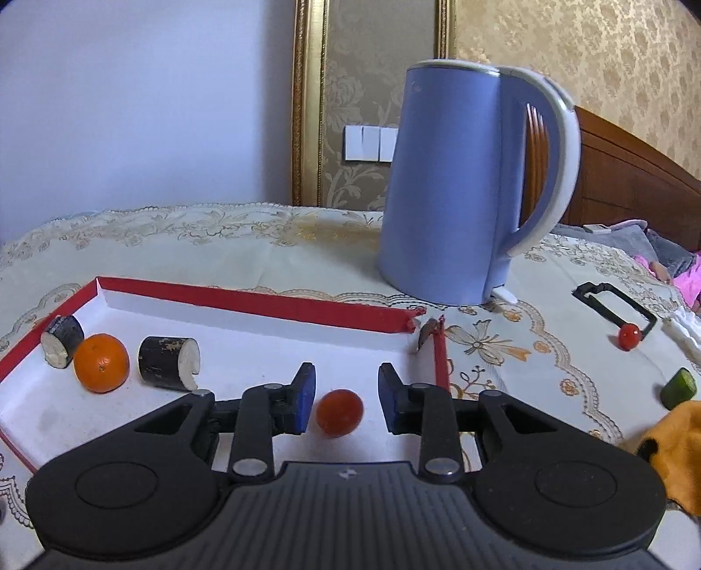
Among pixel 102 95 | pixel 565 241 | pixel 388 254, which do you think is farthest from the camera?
pixel 102 95

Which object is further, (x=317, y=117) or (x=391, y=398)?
(x=317, y=117)

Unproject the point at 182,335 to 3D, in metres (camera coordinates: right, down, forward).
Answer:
(-0.134, 0.035, 0.244)

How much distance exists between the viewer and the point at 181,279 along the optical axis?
1.090 ft

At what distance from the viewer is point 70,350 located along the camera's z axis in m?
0.196

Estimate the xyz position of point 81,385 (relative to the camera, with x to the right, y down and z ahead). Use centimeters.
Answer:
(-20.4, 7.1, 18.4)

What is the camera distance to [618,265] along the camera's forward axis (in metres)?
0.439

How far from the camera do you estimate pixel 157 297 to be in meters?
0.258

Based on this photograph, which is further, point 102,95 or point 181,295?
point 102,95

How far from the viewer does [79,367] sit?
0.167m

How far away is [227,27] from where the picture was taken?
2.020 ft

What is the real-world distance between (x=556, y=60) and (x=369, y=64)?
68.0cm

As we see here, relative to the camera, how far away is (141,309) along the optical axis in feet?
0.866

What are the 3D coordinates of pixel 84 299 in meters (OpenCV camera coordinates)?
(-0.255, 0.007, 0.245)

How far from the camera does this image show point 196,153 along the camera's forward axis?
30.59 inches

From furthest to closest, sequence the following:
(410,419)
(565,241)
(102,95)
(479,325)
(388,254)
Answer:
(102,95)
(565,241)
(388,254)
(479,325)
(410,419)

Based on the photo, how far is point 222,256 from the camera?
382mm

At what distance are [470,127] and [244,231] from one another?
1.122 feet

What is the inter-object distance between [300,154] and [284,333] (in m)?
0.614

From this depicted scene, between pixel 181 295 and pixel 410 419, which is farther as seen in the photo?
pixel 181 295

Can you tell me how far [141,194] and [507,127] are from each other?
0.935m

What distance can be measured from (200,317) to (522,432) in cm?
25.0

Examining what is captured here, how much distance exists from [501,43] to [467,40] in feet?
0.412
